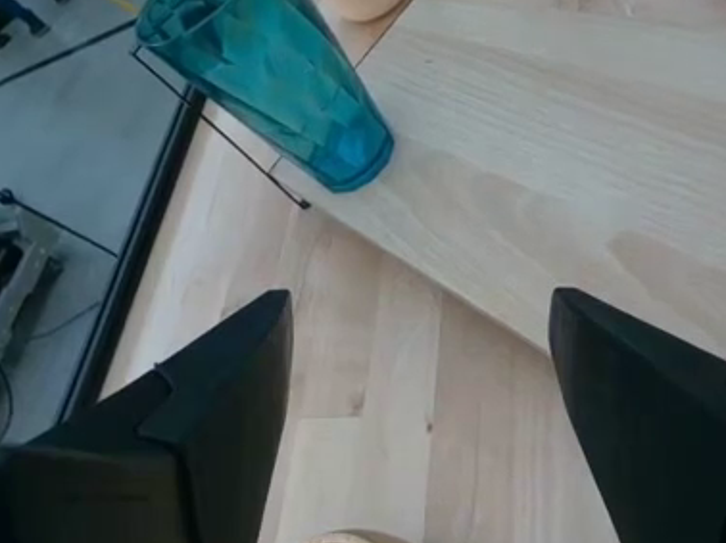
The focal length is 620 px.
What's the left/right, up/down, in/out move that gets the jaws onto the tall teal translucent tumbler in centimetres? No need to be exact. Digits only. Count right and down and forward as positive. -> [-8, -4, 21]
